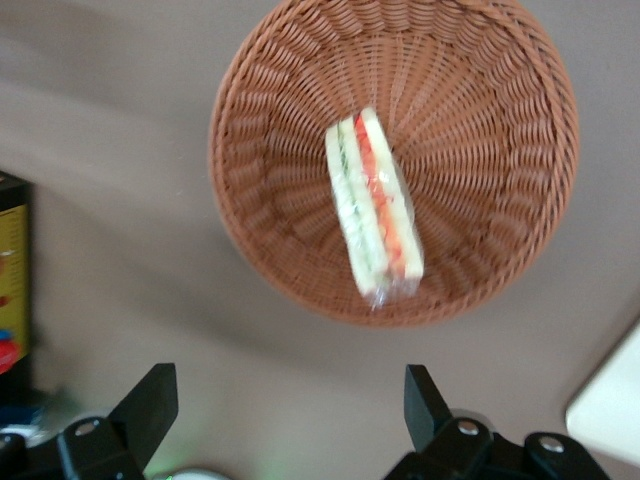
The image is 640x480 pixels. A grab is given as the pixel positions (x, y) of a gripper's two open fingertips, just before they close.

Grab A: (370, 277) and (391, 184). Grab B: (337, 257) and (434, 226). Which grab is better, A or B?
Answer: B

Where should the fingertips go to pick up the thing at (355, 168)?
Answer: [[339, 240], [417, 211]]

